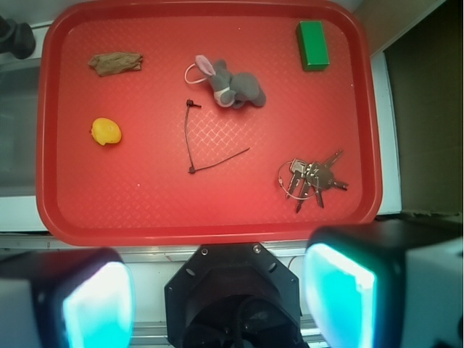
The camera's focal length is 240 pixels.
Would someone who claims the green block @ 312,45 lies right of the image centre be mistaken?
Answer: no
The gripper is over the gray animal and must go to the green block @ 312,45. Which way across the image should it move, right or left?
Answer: right
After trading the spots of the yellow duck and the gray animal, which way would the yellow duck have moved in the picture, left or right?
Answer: right
